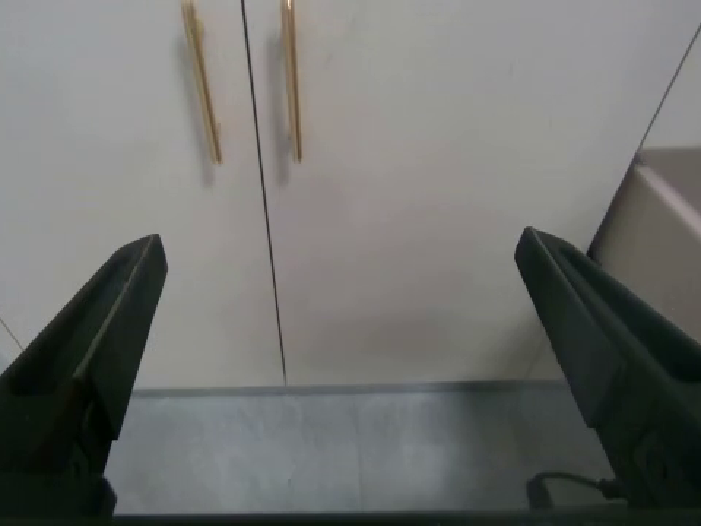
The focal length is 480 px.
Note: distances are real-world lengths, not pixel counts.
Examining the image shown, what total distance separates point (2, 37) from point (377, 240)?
1.364 ft

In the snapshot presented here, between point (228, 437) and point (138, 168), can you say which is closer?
point (138, 168)

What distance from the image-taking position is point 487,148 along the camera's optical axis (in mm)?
500

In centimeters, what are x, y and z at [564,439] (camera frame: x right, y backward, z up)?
(36.2, -83.0, -30.2)

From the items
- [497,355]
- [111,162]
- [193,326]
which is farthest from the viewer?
[497,355]

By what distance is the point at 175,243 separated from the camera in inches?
21.27

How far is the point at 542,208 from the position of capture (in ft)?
1.843

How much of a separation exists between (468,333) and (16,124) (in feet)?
2.021

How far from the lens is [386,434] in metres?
0.815

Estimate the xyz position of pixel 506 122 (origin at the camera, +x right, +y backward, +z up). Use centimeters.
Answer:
(15.1, -48.1, 13.9)

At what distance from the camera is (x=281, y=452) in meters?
0.783

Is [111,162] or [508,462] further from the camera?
[508,462]

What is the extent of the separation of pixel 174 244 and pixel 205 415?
1.332 ft

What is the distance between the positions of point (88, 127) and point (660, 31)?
1.750 ft

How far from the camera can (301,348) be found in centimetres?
69.5

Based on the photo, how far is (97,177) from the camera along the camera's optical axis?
47.1cm

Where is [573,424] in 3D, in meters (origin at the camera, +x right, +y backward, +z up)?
(0.385, -0.849, -0.282)

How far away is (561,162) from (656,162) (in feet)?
0.352

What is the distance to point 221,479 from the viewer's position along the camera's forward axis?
745mm

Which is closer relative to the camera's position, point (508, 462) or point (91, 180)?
point (91, 180)

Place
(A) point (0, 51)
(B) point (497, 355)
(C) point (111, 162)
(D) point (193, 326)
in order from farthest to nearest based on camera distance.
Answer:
(B) point (497, 355) > (D) point (193, 326) > (C) point (111, 162) > (A) point (0, 51)

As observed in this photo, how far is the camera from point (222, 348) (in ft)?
2.227

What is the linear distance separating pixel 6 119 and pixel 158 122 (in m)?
0.145
